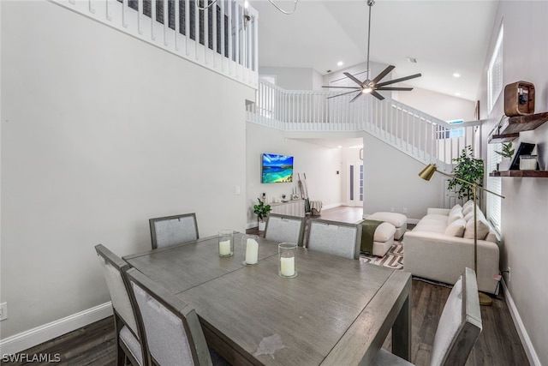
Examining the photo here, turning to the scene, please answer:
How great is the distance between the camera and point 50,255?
208 cm

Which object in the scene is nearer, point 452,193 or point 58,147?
point 58,147

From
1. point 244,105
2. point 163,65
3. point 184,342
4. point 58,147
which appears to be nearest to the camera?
point 184,342

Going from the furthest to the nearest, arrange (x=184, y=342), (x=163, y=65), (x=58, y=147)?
(x=163, y=65) > (x=58, y=147) > (x=184, y=342)

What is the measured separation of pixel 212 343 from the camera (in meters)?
1.07

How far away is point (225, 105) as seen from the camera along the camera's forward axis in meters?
3.53

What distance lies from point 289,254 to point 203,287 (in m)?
0.53

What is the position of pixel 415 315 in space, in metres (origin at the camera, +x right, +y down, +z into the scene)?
(1.35, 1.26, 2.40)

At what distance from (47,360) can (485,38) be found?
6892 millimetres

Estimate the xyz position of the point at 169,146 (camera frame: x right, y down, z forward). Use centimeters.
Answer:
(-121, -42, 289)

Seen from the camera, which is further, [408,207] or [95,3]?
[408,207]

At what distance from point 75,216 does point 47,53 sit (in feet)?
4.47

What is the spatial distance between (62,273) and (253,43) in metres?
3.89

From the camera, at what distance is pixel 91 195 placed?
7.51 feet

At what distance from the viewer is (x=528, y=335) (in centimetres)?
188

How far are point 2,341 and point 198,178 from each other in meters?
2.09

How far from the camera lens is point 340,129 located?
7.35 meters

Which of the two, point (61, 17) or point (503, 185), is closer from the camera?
point (61, 17)

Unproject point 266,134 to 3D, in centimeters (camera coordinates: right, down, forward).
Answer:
(-19, -127, 657)

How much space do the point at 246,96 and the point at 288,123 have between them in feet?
11.6

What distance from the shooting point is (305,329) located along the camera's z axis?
1.03 metres

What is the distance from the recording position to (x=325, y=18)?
591 cm

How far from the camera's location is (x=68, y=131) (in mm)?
2160
